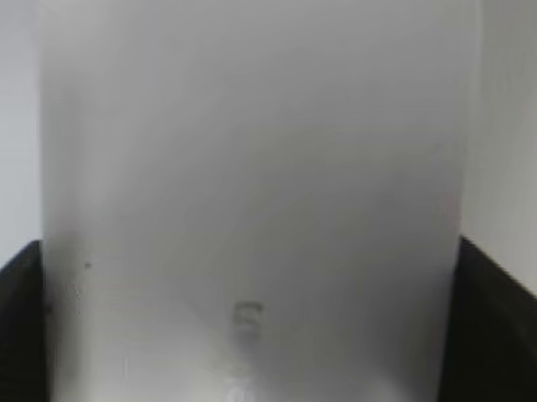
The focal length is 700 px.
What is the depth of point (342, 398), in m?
0.11
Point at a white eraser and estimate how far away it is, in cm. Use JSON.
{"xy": [254, 190], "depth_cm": 10.0}
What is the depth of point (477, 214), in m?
0.18
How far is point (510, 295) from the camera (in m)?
0.10
